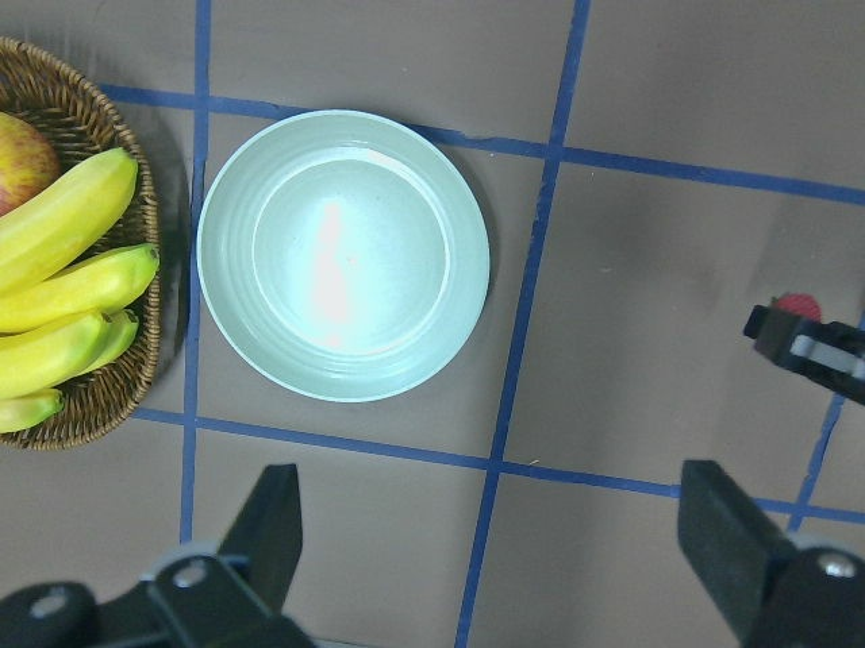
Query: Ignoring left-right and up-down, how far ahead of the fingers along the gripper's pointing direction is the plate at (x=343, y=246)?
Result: 0.29 m.
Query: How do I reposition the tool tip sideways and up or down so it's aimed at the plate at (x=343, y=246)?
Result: 0.09 m to the left, 0.03 m up.
